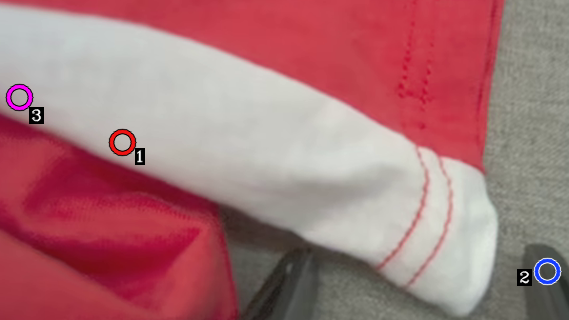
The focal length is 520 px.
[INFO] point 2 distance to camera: 8 cm
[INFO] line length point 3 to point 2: 9 cm
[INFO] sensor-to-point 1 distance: 8 cm
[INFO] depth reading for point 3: 8 cm
